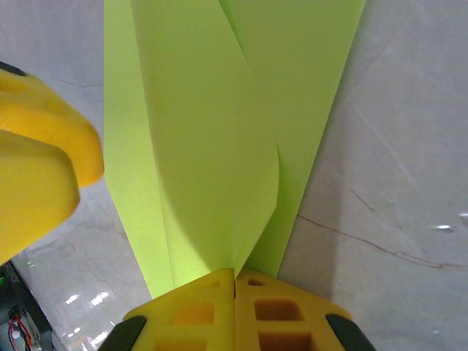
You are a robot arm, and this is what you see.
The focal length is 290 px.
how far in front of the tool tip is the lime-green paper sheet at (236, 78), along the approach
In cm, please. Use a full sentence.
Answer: Measured along the approach axis, the fingertips are short of the lime-green paper sheet at (236, 78) by 0.9 cm.
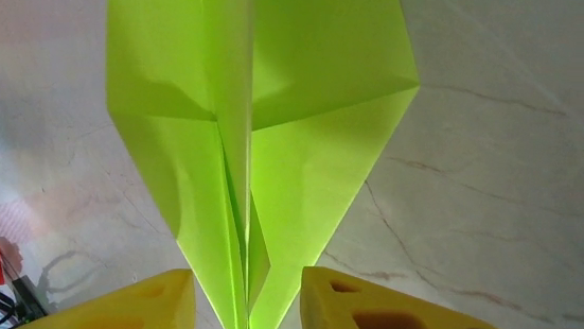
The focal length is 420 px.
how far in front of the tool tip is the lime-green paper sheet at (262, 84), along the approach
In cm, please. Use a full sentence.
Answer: Measured along the approach axis, the fingertips are short of the lime-green paper sheet at (262, 84) by 2.7 cm.
